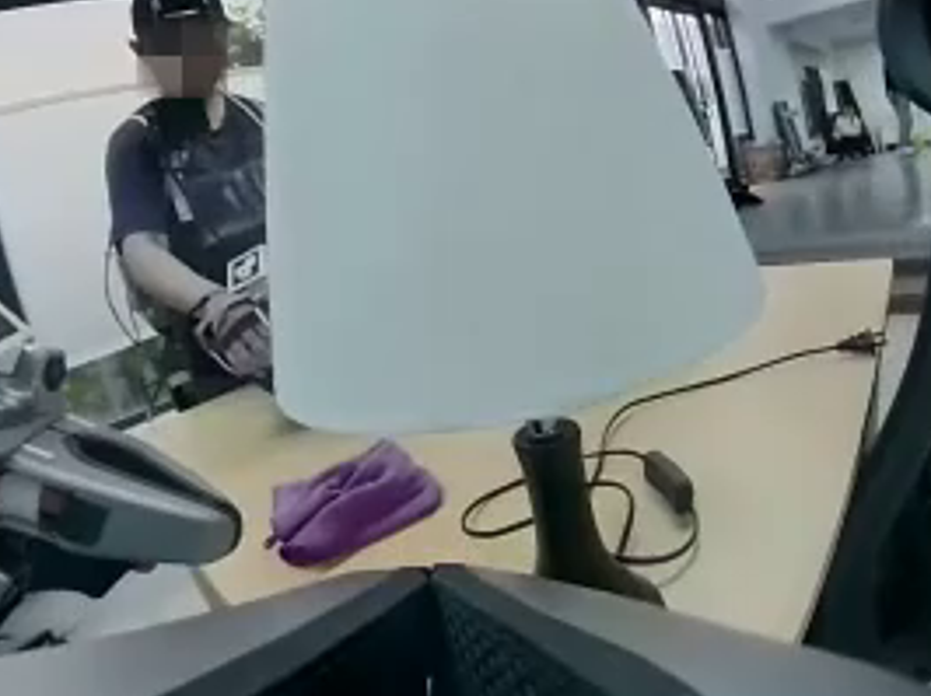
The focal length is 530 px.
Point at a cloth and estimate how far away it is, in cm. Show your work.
Position in the image: (351, 498)
Endpoints: (271, 540), (429, 473)
Size in the image = sqrt((429 - 271)^2 + (540 - 473)^2) = 172 px
Physical size ≈ 14.5 cm
Distance = focal length * physical size / size in the image = 530 * 14.5 / 172 = 44.7 cm
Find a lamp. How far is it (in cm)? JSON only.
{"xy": [495, 162], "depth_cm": 14.1}
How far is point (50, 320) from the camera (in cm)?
209.7
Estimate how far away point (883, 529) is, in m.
0.37
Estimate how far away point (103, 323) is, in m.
2.24
